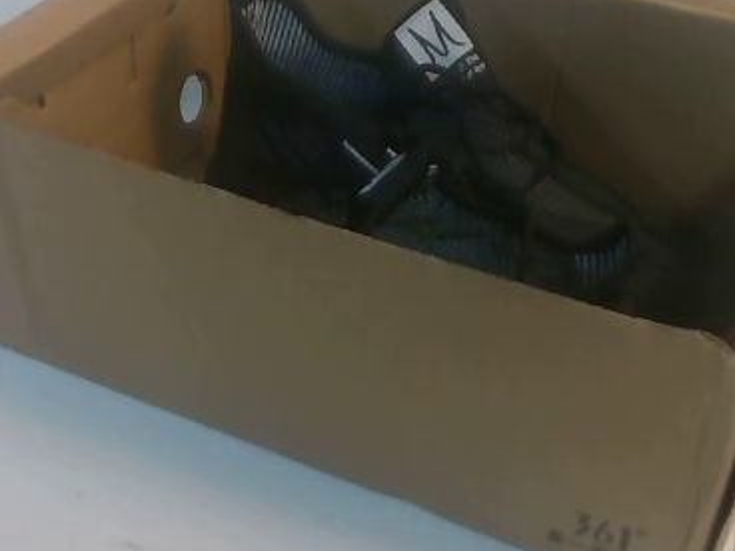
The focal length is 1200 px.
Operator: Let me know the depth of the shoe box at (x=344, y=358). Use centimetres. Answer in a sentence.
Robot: The camera sees the shoe box at (x=344, y=358) at a depth of 42.5 centimetres.
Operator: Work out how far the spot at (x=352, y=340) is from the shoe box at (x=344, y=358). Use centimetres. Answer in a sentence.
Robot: The straight-line distance between the spot at (x=352, y=340) and the shoe box at (x=344, y=358) is 1.1 centimetres.
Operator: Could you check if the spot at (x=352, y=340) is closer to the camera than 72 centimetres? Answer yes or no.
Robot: Yes.
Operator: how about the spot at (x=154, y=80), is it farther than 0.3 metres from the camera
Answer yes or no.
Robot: Yes.
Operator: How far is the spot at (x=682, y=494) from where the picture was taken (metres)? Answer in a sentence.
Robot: The estimated depth of the spot at (x=682, y=494) from the camera is 0.389 metres.
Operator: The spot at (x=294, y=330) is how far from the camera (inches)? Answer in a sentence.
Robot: The range from the camera to the spot at (x=294, y=330) is 16.8 inches.
